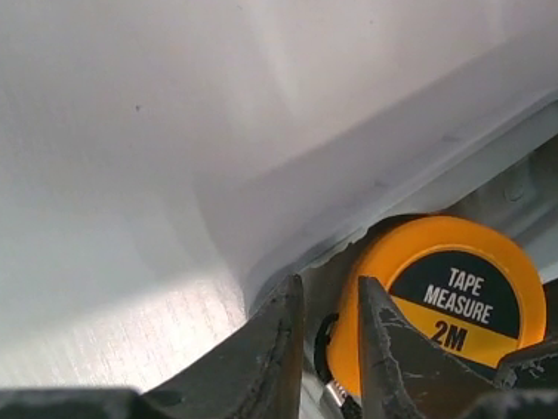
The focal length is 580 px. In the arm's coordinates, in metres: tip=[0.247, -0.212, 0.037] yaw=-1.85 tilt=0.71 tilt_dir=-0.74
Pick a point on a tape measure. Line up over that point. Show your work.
Tape measure: pixel (459, 279)
Where the gripper would land: (308, 273)
Offset right in the picture ≈ 0.039 m
Offset up in the picture ≈ -0.001 m
Picture right, in the arm's axes = (cos(yaw), sin(yaw)) = (cos(-1.85), sin(-1.85)) = (-0.276, -0.961)
Picture up, in the arm's axes = (-sin(yaw), cos(yaw)) = (0.961, -0.276)
Move = offset right × picture right + offset up × picture up = 0.039 × (-0.276, -0.961) + (-0.001) × (0.961, -0.276) = (-0.012, -0.037) m
New position = tip + move = (0.247, -0.212) + (-0.012, -0.037) = (0.235, -0.249) m
Length of the move = √((-0.012)² + (-0.037)²) = 0.039 m
Lined up before the move (within 0.02 m)? 0.039 ≥ 0.02, so no
